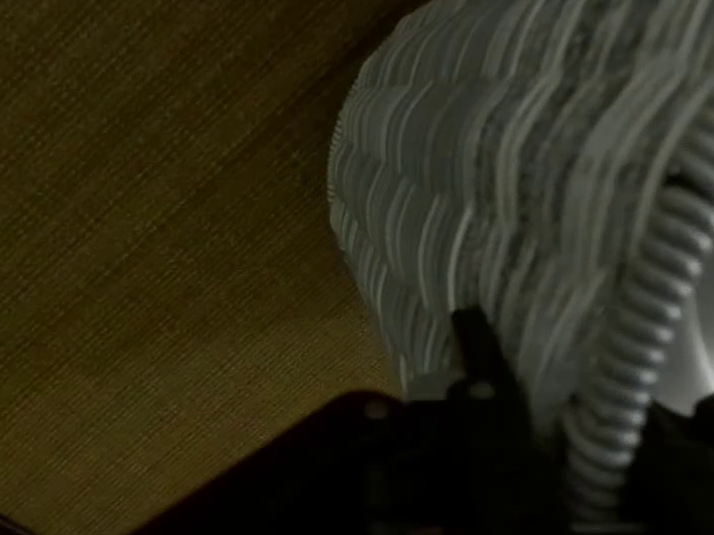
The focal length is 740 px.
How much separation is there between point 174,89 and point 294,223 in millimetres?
101

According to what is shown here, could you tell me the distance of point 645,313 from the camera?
0.110 meters

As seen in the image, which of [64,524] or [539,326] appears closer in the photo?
[539,326]

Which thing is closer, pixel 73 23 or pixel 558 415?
pixel 558 415

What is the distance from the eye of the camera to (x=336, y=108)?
41.0cm

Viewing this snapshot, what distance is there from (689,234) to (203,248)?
347 millimetres

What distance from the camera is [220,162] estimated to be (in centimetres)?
40.6

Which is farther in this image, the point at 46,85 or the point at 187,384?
the point at 187,384

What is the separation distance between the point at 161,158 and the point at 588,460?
32.9cm

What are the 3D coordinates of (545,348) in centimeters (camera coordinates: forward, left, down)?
(12.8, -3.3, 1.4)

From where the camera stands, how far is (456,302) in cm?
16.7

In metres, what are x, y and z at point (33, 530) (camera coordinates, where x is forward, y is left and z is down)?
(0.472, 0.206, 0.168)

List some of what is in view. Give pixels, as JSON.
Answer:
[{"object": "grey woven basket", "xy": [519, 146]}]

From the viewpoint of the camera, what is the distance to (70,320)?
420 millimetres

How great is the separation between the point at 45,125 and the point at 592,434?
0.338 metres

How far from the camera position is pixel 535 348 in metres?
0.130

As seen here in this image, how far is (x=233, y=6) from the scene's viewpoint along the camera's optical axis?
373mm

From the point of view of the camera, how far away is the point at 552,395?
0.125 m
